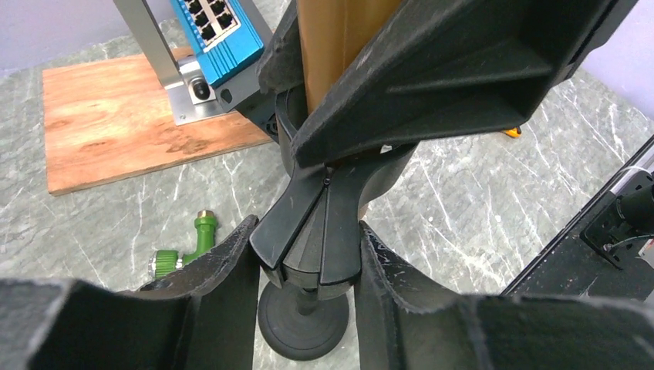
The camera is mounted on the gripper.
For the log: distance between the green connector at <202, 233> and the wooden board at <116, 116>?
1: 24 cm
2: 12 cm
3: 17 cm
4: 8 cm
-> 1
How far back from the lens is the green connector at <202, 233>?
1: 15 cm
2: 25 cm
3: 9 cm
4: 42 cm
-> 4
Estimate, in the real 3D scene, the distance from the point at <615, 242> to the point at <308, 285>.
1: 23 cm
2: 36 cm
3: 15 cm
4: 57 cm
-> 4
